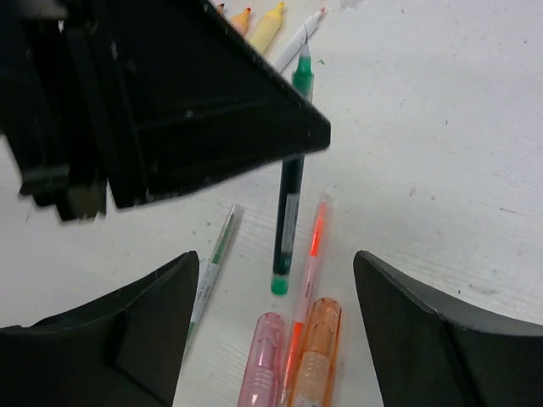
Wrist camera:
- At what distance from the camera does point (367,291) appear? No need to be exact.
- 13 cm
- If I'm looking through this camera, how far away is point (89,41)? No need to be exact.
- 8 cm
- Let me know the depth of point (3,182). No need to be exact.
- 40 cm
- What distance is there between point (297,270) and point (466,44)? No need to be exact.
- 24 cm
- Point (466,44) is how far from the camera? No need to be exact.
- 28 cm
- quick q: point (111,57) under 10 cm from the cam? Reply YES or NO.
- YES
